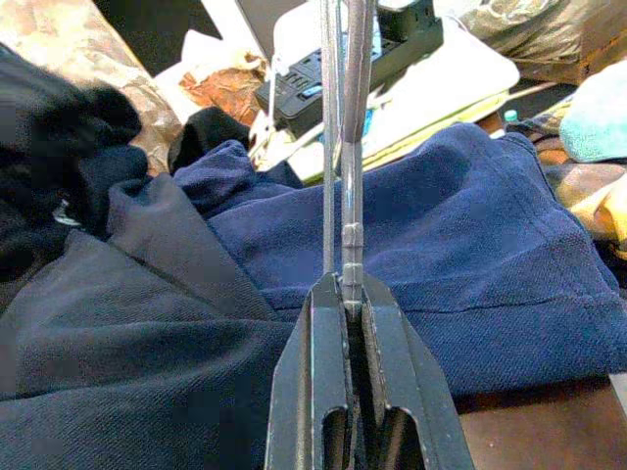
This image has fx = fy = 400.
The distance between the camera and point (188, 354) comes out to 13.1 centimeters.
In camera coordinates, point (148, 327) has a depth of 13.5 centimeters.
Point (393, 142) is at a depth of 36.3 centimeters.
The z-distance from the camera to point (598, 321) is 13.0 centimeters.
